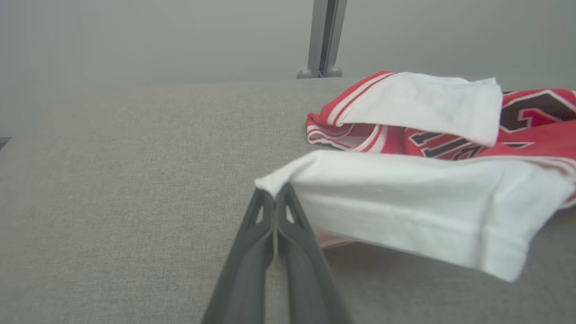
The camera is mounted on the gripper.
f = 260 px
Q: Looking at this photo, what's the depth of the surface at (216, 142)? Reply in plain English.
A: The z-distance from the camera to the surface at (216, 142) is 26.8 cm.
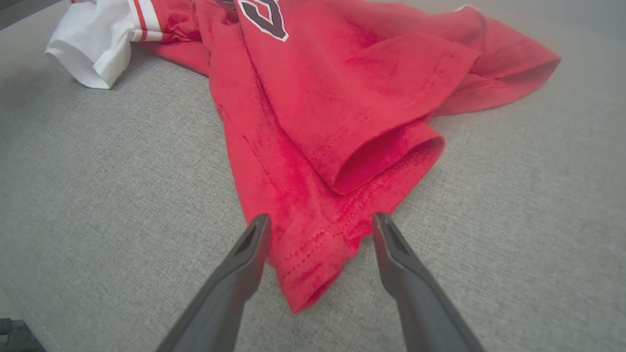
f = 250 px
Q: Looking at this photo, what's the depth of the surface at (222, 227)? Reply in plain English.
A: The z-distance from the camera to the surface at (222, 227) is 12.8 cm.
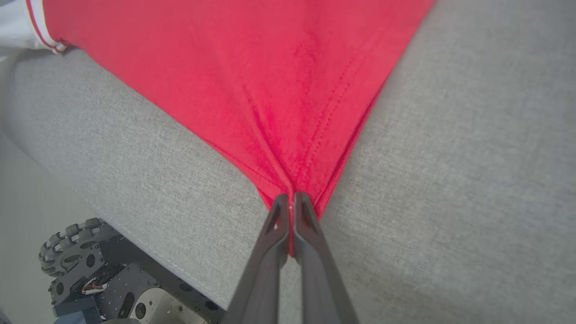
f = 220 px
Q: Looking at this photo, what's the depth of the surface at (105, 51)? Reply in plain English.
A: The z-distance from the camera to the surface at (105, 51) is 15.9 cm.
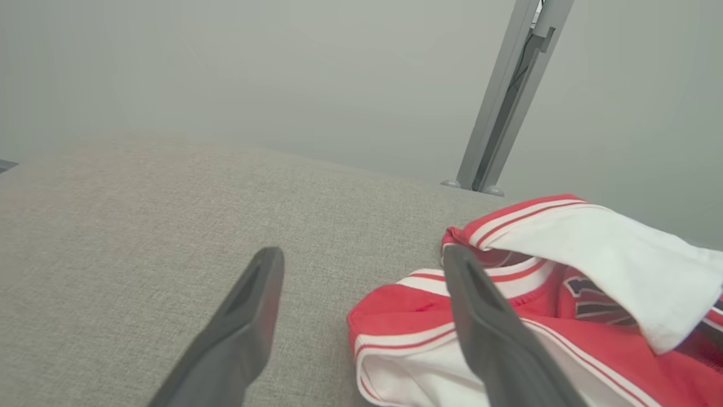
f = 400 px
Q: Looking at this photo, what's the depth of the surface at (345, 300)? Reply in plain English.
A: The z-distance from the camera to the surface at (345, 300) is 23.0 cm.
